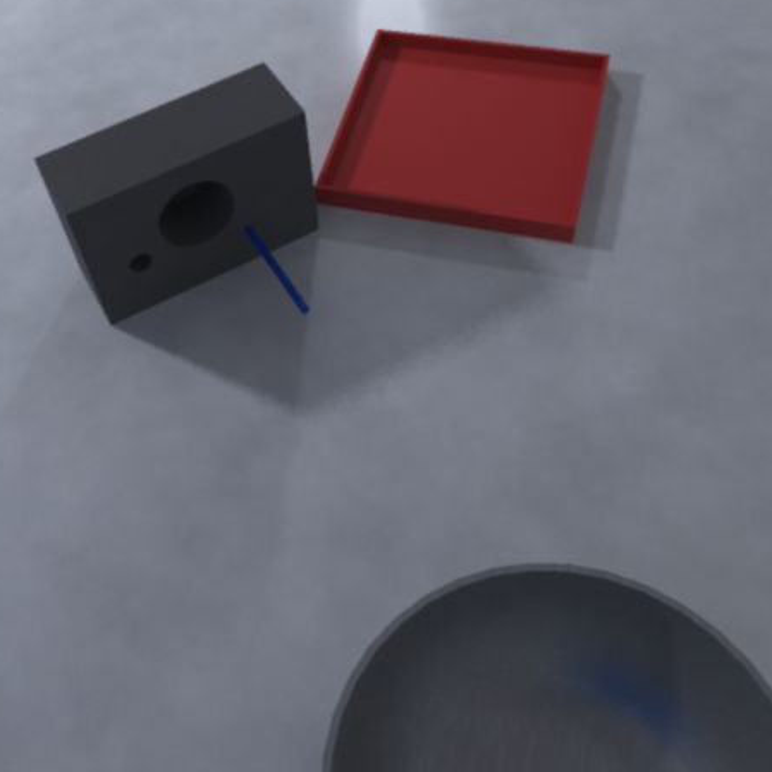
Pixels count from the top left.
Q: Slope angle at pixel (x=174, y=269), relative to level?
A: 90°.
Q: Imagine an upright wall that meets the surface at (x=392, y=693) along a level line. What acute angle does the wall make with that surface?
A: 31°.
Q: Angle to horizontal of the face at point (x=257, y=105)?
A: 0°.
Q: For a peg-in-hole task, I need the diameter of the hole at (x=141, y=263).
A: 0.012 m.
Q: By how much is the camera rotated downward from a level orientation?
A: 56°.
